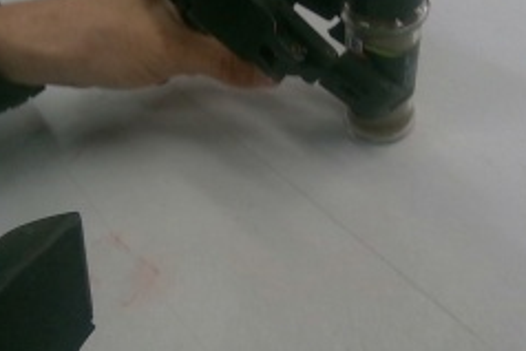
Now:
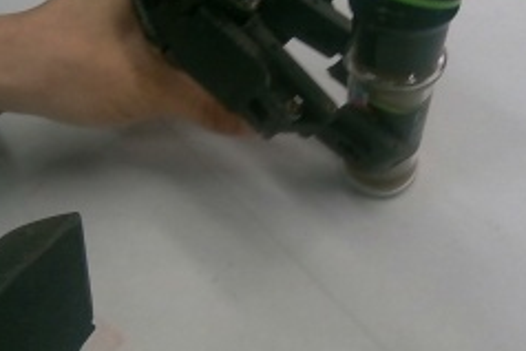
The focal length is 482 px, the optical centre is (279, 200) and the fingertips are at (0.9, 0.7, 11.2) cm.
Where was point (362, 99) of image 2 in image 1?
[358, 46]
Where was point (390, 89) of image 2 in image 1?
[381, 33]
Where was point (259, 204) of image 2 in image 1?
[273, 155]
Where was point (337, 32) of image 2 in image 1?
out of view
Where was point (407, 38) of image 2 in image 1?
out of view
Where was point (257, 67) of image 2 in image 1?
[264, 15]
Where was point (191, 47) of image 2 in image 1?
[208, 4]
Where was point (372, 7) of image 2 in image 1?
out of view
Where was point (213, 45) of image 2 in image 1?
[227, 0]
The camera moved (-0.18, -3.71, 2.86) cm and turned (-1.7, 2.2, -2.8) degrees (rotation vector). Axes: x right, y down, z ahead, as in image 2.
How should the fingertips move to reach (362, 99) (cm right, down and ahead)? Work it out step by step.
In image 1: (358, 46)
Lens distortion: small
Corrected for the turn = (358, 46) rotated by (1.7, -2.2, 2.8) degrees = (348, 35)
Shift in y = 35 − 99 = -64 px
Pixels from centre = 35 − 200 = -165 px
Depth = (focal length × move down − pixels from centre × move ahead) ÷ shift = (482 × (-3.71) − (-165) × 2.86) ÷ (-64) = (-1788.22 − (-471.9)) ÷ (-64) = -1316.32 ÷ (-64) = 20.6 cm
Right of the camera = (x − centre x) × depth ÷ focal length = (362 − 279) × 20.6 ÷ 482 = 3.5 cm
Down from the camera = (y − centre y) × depth ÷ focal length = (99 − 200) × 20.6 ÷ 482 = -4.3 cm
From the fingertips = (right, down, depth) − fingertips = (3.5, -4.3, 20.6) − (0.9, 0.7, 11.2) = (2.6, -5.0, 9.4) cm
If I closed now, would that point be between the fingertips? no
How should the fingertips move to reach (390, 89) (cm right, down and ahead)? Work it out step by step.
In image 1: (381, 33)
Lens distortion: small
Corrected for the turn = (381, 33) rotated by (1.7, -2.2, 2.8) degrees = (371, 23)
Shift in y = 23 − 89 = -66 px
Pixels from centre = 23 − 200 = -177 px
Depth = (focal length × move down − pixels from centre × move ahead) ÷ shift = (482 × (-3.71) − (-177) × 2.86) ÷ (-66) = (-1788.22 − (-506.22)) ÷ (-66) = -1282 ÷ (-66) = 19.4 cm
Right of the camera = (x − centre x) × depth ÷ focal length = (390 − 279) × 19.4 ÷ 482 = 4.5 cm
Down from the camera = (y − centre y) × depth ÷ focal length = (89 − 200) × 19.4 ÷ 482 = -4.5 cm
From the fingertips = (right, down, depth) − fingertips = (4.5, -4.5, 19.4) − (0.9, 0.7, 11.2) = (3.6, -5.2, 8.2) cm
If I closed now, would that point be between the fingertips? no
